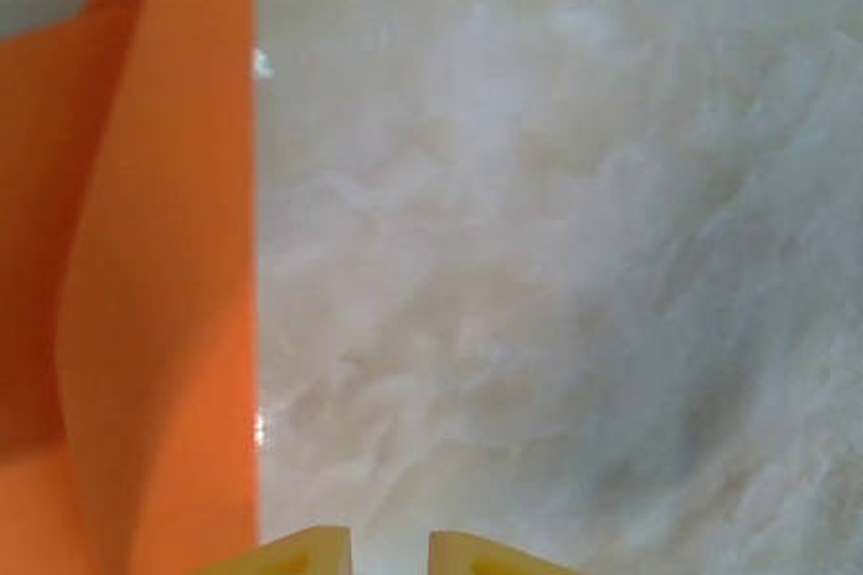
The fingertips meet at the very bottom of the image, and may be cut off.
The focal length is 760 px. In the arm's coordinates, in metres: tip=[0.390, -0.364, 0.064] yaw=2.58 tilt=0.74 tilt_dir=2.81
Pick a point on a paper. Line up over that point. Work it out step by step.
Paper: pixel (72, 321)
Where the gripper would land: (213, 434)
Gap right in the image ≈ -0.020 m
Gap up in the image ≈ 0.024 m
Image right, in the arm's axes = (cos(yaw), sin(yaw)) = (cos(2.58), sin(2.58)) = (-0.846, 0.533)
Image up, in the arm's axes = (-sin(yaw), cos(yaw)) = (-0.533, -0.846)
Move = gap right * image right + gap up * image up = -0.020 * (-0.846, 0.533) + 0.024 * (-0.533, -0.846) = (0.004, -0.031) m
New position = tip + move = (0.390, -0.364) + (0.004, -0.031) = (0.394, -0.395) m
Distance to move = sqrt(0.004^2 + (-0.031)^2) = 0.031 m
Lined up before the move (within 0.02 m)? 0.031 >= 0.02, so no
